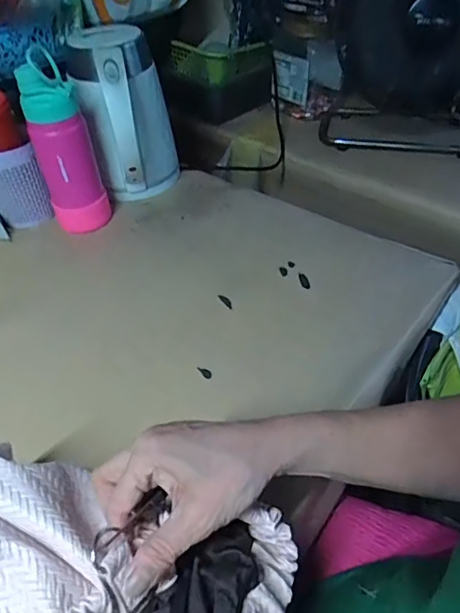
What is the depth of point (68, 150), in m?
0.609
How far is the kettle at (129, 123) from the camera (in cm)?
69.7
